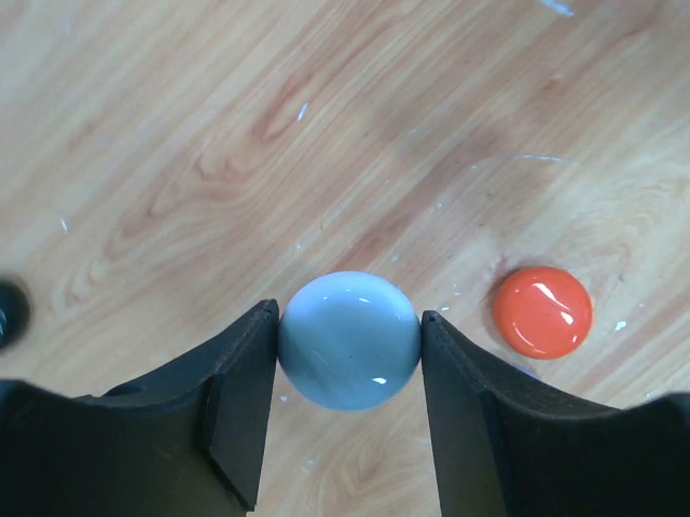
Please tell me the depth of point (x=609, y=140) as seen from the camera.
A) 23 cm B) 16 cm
A)
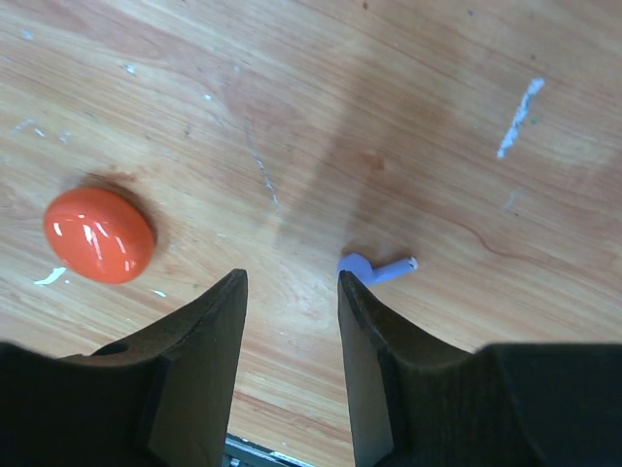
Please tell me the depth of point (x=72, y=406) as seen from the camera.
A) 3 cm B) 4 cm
B)
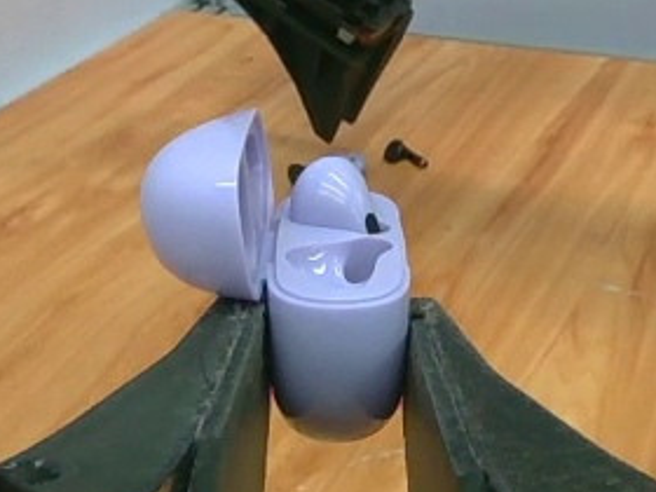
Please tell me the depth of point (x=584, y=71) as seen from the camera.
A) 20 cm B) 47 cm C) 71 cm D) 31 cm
C)
